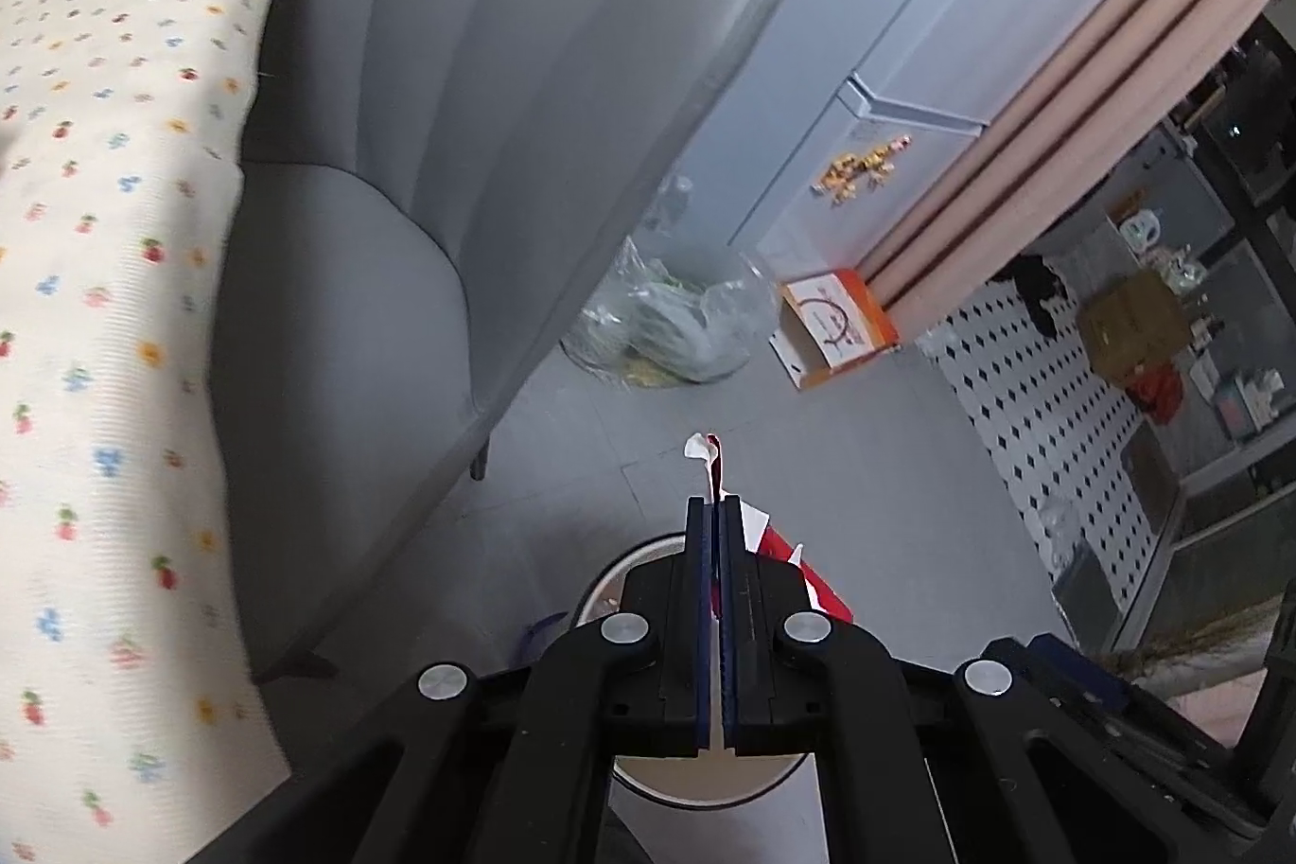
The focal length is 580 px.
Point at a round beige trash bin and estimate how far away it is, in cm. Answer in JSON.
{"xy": [709, 780], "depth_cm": 41.4}
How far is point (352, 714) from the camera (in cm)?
56.7
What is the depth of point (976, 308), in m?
1.75
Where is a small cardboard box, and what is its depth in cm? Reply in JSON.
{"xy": [836, 327], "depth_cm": 119.2}
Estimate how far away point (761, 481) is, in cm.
104.7
